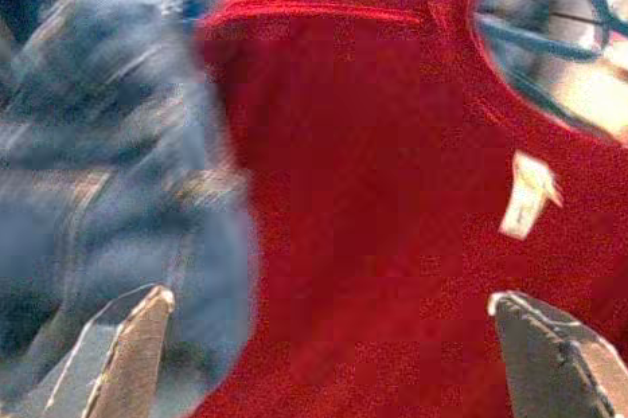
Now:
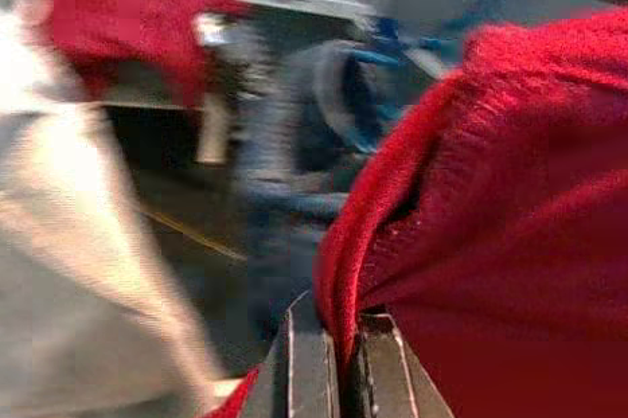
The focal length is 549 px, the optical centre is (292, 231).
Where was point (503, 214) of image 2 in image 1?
moved
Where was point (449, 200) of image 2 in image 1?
moved
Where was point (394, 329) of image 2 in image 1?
on the gripper
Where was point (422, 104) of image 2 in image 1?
moved
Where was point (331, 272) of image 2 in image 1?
moved
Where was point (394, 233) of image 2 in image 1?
moved
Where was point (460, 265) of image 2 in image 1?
moved
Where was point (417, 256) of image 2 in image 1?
moved
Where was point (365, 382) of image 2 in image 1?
on the gripper
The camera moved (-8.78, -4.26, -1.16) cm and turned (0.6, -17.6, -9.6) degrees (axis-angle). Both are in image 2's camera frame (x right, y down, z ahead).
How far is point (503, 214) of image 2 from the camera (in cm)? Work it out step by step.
In image 1: it moved, so can't triangulate
Depth by eye: about 9.3 cm
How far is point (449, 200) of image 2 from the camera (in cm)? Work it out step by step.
In image 1: it moved, so can't triangulate
Depth by eye: about 8.8 cm
